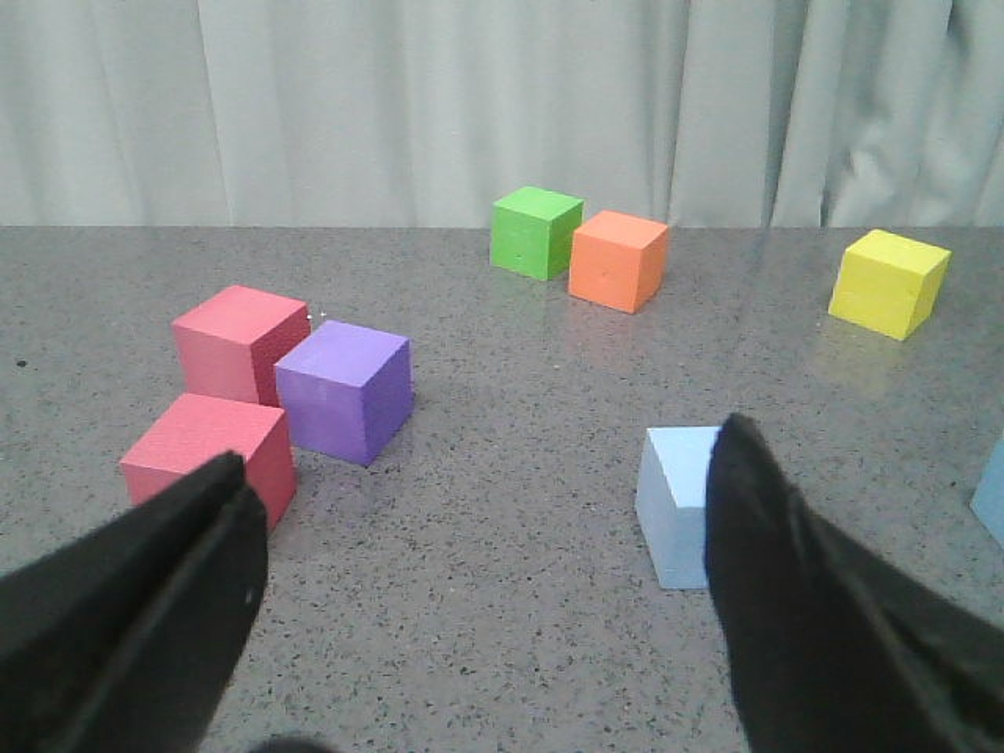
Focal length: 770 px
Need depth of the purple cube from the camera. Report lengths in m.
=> 0.443m
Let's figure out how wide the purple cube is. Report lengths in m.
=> 0.091m
